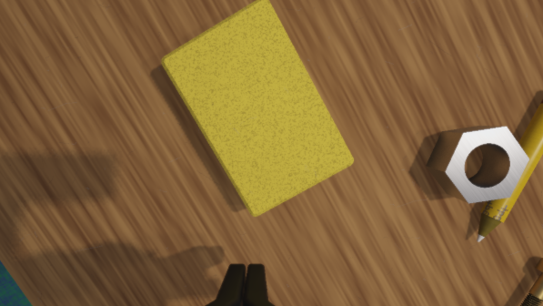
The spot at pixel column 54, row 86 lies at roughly seventeen centimetres from the camera.
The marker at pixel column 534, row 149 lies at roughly seventeen centimetres from the camera.
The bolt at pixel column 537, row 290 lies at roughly eighteen centimetres from the camera.
